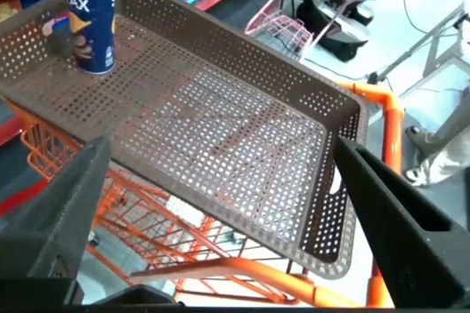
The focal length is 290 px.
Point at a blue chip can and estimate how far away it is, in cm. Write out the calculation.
Position in the image: (94, 40)
Edge pixels: (73, 33), (113, 33)
Span in pixels = 113 - 73 = 40 px
Actual span ≈ 5.7 cm
Depth = focal length × actual span / span in pixels = 290 × 5.7 / 40 = 41.3 cm
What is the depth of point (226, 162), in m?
0.484
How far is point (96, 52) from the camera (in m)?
0.465
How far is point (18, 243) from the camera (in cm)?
7.1
